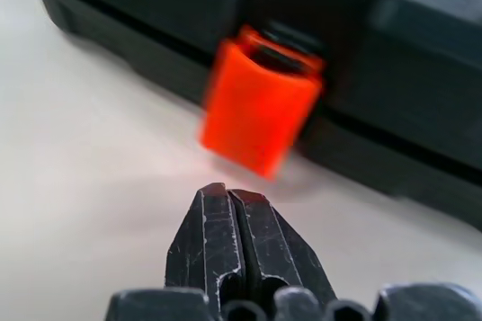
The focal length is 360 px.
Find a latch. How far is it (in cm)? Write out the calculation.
Pixel: (260, 106)
Opposite edges: (226, 157), (283, 45)
Size in pixels = √((283 - 226)² + (157 - 45)²) = 126 px
Physical size ≈ 3.6 cm
Distance from the camera = focal length · physical size / size in pixels = 360 · 3.6 / 126 = 10.3 cm
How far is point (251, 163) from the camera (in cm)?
11.0
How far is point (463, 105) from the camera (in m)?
0.089
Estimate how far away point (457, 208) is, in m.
0.126
